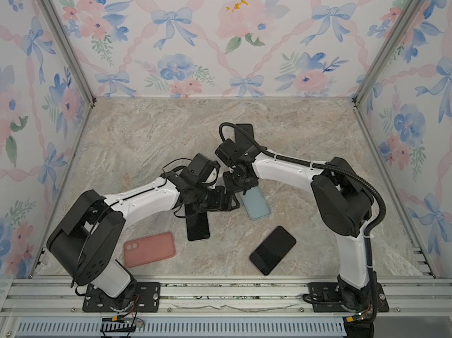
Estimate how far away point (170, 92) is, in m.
1.246
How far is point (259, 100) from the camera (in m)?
1.239
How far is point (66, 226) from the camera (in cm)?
46.9
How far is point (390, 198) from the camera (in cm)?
96.6
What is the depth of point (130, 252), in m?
0.835
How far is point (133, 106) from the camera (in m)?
1.207
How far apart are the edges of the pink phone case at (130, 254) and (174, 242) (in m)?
0.134
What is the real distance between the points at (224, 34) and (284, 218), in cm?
67.7
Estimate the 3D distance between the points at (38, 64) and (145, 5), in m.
0.398
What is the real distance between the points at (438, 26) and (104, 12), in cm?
106.3
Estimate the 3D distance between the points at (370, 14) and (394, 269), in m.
0.818
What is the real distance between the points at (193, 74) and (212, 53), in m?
0.135
